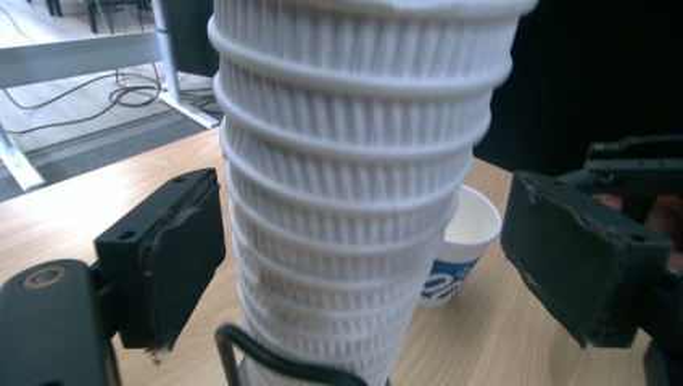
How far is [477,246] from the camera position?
251mm

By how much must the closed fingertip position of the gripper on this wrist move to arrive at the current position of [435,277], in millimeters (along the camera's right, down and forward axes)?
(70, 71, 168)

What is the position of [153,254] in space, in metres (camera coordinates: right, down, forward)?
(-0.037, 0.012, 0.068)

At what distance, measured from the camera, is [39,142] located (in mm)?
1491

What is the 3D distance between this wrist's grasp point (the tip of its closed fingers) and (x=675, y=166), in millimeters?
208

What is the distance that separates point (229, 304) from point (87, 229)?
6.76 inches

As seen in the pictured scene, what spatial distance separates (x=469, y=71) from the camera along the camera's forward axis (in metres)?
0.07

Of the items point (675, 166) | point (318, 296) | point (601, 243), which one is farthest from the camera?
point (675, 166)

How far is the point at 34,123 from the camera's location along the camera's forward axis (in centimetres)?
160.5

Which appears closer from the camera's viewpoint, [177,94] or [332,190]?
[332,190]

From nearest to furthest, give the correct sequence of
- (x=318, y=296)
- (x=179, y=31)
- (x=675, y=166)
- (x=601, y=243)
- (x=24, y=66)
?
(x=601, y=243), (x=318, y=296), (x=675, y=166), (x=24, y=66), (x=179, y=31)

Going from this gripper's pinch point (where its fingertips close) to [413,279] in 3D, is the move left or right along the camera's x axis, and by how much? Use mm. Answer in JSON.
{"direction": "right", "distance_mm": 18}

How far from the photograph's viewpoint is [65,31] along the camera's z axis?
2.27m

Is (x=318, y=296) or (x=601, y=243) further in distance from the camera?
(x=318, y=296)

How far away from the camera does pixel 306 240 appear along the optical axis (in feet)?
0.30

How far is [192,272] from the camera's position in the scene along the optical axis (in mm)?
83

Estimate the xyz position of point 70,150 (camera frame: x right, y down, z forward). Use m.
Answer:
(-1.149, -0.183, 1.467)

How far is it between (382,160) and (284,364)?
7.7 cm

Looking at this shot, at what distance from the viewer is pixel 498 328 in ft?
0.98

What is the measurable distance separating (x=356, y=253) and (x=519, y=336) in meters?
0.27

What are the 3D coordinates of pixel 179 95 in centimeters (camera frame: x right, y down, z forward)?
(-87.3, -52.8, 187.7)

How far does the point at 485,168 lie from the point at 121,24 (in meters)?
2.92

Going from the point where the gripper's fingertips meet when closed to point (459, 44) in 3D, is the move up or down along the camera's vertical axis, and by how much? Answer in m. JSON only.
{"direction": "up", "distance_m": 0.024}

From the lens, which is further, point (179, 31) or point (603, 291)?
point (179, 31)

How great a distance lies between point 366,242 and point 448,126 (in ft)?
0.12

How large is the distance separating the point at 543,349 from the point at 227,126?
1.045ft

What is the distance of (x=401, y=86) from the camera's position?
2.68 inches
